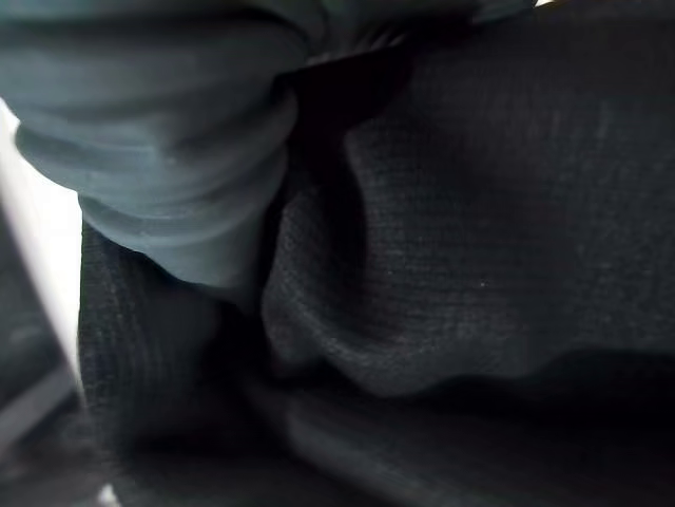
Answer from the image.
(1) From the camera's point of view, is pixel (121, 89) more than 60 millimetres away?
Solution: no
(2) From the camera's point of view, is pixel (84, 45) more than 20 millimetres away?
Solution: yes
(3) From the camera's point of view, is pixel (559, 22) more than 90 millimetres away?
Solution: no
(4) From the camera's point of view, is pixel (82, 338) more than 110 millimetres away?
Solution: no
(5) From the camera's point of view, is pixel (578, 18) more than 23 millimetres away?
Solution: yes
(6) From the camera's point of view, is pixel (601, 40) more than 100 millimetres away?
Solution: no
